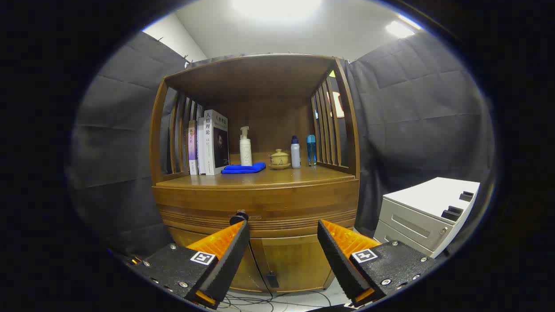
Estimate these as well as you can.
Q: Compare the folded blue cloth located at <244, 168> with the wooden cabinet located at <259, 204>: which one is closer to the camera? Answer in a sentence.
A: I'd say the wooden cabinet.
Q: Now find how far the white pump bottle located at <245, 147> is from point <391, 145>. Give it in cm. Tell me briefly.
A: Looks like 96.6 cm.
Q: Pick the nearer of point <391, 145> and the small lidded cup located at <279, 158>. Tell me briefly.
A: Looks like the small lidded cup located at <279, 158>.
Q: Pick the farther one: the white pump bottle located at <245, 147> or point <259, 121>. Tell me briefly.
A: Point <259, 121>, I'd say.
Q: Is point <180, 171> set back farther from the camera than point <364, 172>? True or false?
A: false
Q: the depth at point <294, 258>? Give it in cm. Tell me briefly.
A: Roughly 29.5 cm from the viewpoint.
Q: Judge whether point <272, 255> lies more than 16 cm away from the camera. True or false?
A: true
